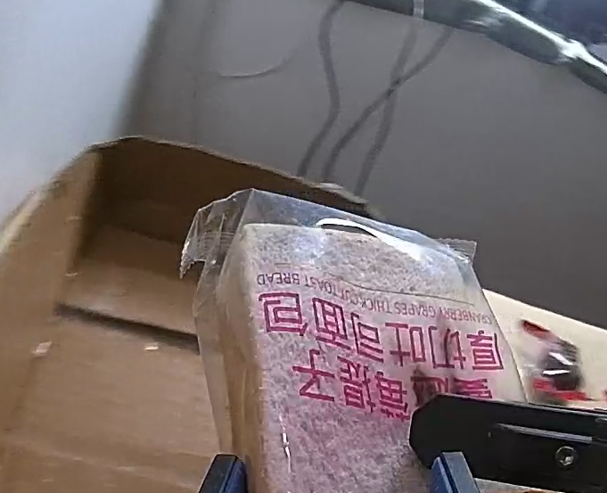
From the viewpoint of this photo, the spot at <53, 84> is 13.7 in away.
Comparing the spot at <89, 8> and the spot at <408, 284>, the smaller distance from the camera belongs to the spot at <408, 284>.
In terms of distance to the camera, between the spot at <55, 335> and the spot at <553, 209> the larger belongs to the spot at <553, 209>.
